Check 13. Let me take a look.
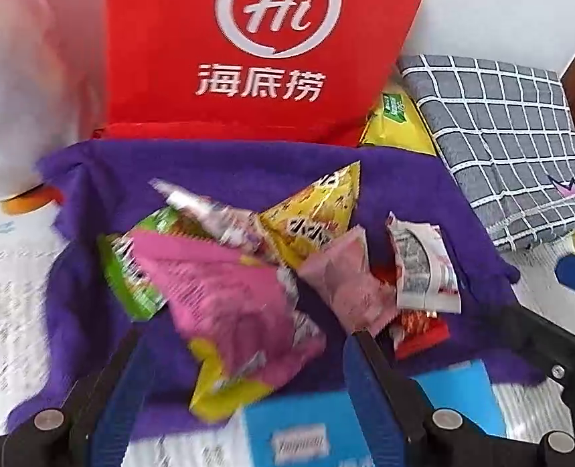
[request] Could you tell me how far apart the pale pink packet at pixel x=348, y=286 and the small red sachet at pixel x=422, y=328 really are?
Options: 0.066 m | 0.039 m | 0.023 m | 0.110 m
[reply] 0.066 m
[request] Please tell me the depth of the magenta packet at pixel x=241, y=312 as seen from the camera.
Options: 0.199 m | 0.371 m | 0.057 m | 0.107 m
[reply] 0.199 m
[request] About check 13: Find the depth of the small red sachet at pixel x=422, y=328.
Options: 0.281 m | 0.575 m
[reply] 0.281 m
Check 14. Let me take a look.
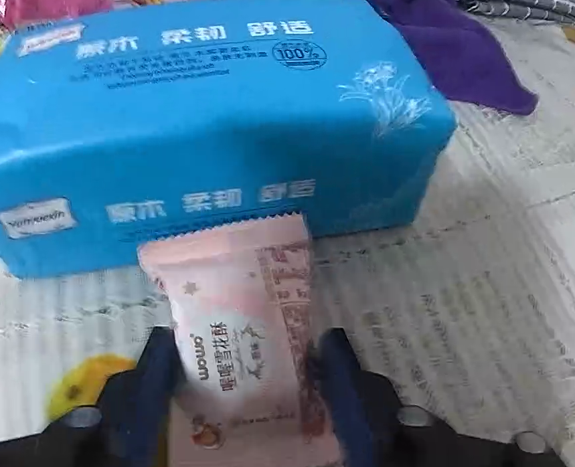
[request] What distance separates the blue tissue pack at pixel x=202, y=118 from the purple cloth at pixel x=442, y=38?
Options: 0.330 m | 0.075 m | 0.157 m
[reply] 0.157 m
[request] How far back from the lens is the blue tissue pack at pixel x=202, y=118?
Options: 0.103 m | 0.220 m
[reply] 0.103 m
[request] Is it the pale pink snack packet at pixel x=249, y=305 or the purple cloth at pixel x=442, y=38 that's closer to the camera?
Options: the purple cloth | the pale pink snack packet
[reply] the pale pink snack packet
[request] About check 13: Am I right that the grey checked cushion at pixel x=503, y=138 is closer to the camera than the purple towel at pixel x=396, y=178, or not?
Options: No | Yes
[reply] No
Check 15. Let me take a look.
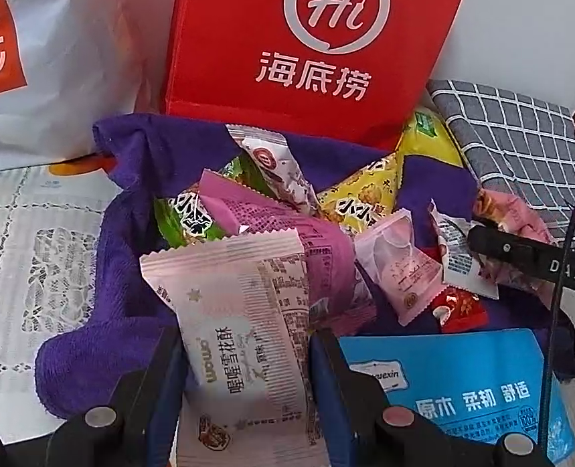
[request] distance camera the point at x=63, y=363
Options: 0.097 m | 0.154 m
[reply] 0.154 m
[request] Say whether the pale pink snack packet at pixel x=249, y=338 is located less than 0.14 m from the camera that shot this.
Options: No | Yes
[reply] Yes
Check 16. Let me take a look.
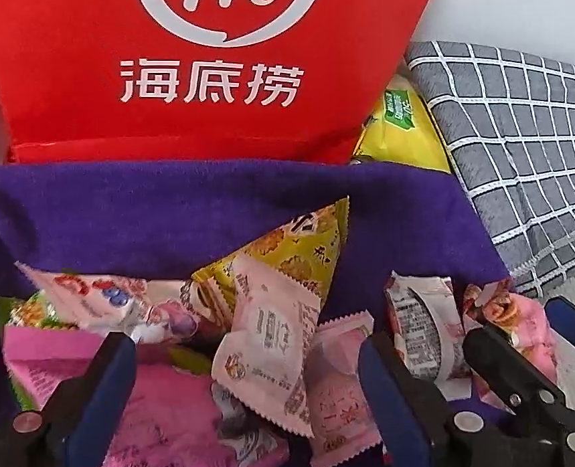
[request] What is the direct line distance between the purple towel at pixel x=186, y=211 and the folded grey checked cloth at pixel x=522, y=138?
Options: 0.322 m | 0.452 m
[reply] 0.322 m
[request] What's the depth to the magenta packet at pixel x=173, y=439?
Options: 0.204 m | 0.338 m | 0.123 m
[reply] 0.123 m
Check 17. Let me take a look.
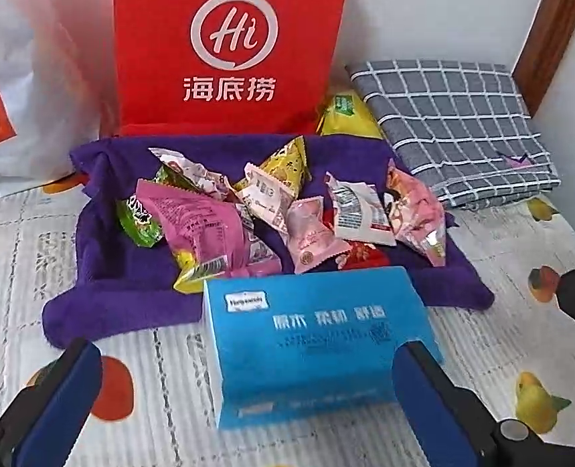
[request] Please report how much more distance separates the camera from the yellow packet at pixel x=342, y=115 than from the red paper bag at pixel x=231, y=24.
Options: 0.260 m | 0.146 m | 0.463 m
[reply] 0.146 m
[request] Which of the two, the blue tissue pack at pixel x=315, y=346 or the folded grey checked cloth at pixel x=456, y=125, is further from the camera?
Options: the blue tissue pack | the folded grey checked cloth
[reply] the folded grey checked cloth
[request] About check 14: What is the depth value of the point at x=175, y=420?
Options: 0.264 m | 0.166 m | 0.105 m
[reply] 0.105 m
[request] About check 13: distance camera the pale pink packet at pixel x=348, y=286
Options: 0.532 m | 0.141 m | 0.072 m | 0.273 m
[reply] 0.273 m
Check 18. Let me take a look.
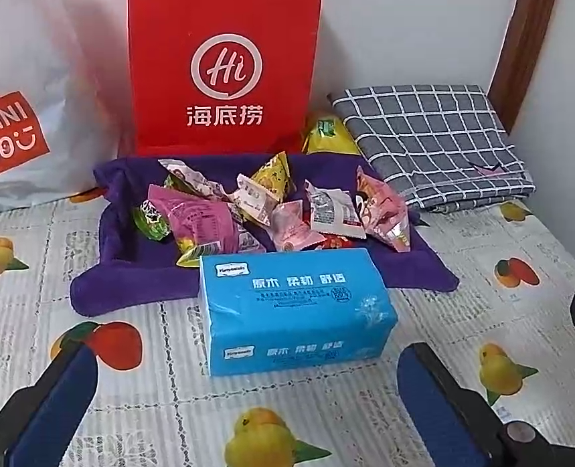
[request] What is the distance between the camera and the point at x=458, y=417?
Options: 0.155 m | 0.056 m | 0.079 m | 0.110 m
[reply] 0.079 m
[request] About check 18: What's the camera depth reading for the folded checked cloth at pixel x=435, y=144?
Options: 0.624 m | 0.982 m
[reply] 0.624 m
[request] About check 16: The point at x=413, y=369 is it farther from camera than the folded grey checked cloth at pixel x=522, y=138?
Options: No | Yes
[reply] No
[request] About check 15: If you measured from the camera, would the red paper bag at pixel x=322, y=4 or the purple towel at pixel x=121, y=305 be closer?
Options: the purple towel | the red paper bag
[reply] the purple towel
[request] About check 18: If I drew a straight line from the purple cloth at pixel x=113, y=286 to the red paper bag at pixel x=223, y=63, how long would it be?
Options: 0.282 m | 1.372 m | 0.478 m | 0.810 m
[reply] 0.282 m
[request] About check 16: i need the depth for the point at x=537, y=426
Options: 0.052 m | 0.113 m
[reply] 0.113 m
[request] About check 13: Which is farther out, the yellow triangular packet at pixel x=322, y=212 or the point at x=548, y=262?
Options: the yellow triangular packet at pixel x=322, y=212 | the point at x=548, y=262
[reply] the point at x=548, y=262
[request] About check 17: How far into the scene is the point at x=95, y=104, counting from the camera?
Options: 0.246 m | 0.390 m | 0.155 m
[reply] 0.390 m
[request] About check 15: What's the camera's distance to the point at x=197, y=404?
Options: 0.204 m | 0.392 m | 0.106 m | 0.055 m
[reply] 0.106 m
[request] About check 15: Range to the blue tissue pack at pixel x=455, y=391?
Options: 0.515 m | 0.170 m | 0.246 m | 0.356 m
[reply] 0.170 m
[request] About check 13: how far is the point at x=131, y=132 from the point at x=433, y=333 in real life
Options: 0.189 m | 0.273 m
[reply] 0.273 m
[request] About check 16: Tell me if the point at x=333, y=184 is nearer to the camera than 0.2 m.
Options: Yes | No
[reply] No
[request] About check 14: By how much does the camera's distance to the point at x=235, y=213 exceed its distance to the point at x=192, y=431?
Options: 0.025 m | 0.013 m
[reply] 0.025 m
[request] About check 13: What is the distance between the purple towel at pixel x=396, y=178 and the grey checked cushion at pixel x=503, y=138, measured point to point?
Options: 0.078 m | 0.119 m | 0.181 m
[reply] 0.181 m
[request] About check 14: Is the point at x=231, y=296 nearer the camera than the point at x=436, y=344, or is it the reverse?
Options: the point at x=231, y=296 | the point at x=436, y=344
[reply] the point at x=231, y=296
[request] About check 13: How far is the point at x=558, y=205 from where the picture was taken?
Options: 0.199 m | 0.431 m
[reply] 0.431 m
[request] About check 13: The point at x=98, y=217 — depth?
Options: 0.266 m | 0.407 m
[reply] 0.266 m
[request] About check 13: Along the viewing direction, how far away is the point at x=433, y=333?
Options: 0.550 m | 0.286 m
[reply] 0.286 m
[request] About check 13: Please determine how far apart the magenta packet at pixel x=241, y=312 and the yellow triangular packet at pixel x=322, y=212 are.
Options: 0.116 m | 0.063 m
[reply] 0.116 m
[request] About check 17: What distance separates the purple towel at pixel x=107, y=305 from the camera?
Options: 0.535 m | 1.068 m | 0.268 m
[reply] 0.268 m
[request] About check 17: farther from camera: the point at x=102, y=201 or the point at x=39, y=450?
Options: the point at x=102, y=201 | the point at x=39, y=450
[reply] the point at x=102, y=201
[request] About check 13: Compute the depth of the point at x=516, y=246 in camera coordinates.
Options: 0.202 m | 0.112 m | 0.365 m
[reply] 0.365 m
